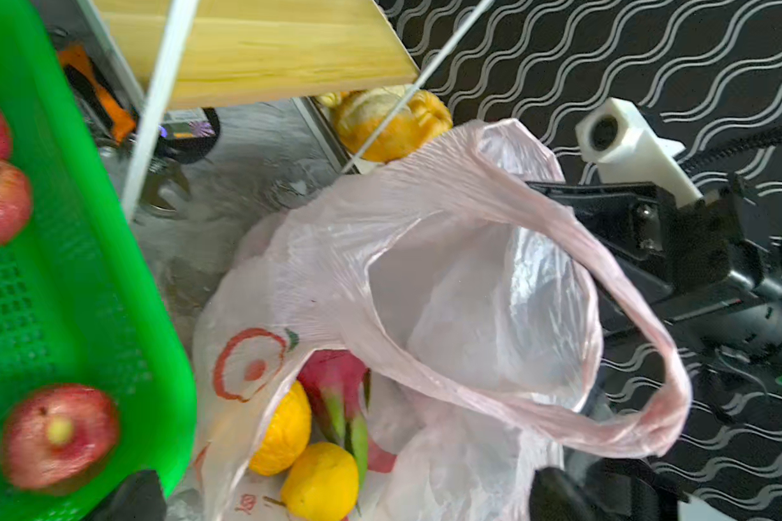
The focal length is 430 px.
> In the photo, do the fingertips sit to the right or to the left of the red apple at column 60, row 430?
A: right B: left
A
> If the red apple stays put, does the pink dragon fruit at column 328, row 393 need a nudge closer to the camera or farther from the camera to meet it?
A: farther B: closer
B
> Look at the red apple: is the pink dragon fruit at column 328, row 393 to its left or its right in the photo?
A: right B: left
A
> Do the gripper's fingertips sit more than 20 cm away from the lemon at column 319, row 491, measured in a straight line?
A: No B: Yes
B
